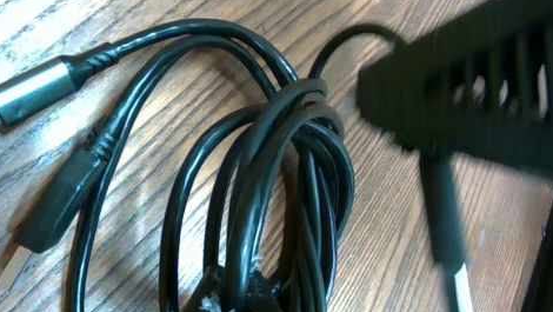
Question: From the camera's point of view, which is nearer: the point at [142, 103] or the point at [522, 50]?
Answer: the point at [522, 50]

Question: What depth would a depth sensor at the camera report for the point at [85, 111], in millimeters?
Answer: roughly 115 mm

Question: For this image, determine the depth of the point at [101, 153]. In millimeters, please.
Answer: roughly 112 mm

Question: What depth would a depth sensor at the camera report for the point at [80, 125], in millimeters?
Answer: roughly 114 mm

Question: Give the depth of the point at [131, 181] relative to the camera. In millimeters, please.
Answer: roughly 125 mm

